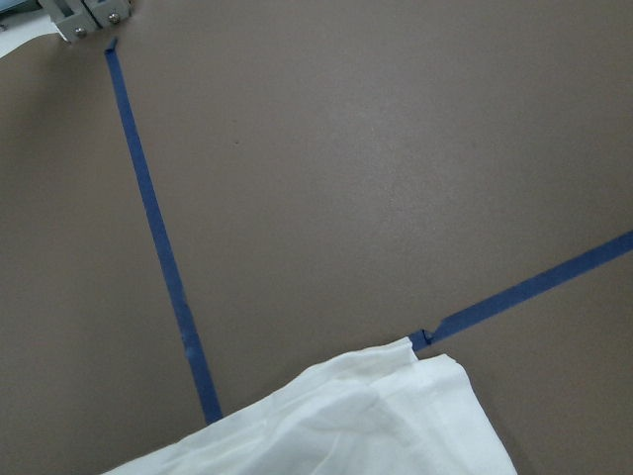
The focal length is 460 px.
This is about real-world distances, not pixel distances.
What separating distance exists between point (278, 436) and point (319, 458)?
2.4 cm

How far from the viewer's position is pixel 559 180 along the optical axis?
28.1cm

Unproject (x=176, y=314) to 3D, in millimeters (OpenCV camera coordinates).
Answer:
(-88, 49, 284)

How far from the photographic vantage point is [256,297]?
28.0cm

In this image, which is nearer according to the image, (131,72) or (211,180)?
(211,180)

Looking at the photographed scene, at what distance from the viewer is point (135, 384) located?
0.268m

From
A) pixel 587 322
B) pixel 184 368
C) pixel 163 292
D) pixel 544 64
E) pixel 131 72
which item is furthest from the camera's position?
pixel 131 72

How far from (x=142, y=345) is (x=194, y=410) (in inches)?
2.10

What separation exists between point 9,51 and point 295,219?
0.354 meters

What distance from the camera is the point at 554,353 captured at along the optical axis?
0.235m

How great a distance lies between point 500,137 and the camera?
0.302 metres

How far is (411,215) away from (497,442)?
0.440ft

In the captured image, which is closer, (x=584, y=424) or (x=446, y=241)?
(x=584, y=424)

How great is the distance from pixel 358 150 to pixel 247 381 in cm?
16.7

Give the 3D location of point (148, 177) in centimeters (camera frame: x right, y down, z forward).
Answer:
(-12.5, -4.3, 33.9)

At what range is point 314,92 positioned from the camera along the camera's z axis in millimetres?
350

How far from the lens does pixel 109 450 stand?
0.253m

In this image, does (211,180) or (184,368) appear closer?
(184,368)

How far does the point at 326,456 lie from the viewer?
23.0 centimetres

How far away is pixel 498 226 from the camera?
0.274 metres

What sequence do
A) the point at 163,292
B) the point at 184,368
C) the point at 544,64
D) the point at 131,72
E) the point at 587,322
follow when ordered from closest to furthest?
the point at 587,322 < the point at 184,368 < the point at 163,292 < the point at 544,64 < the point at 131,72

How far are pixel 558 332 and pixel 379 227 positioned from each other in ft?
0.375

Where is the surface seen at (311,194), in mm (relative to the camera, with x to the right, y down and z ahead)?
(-5, -28, 308)
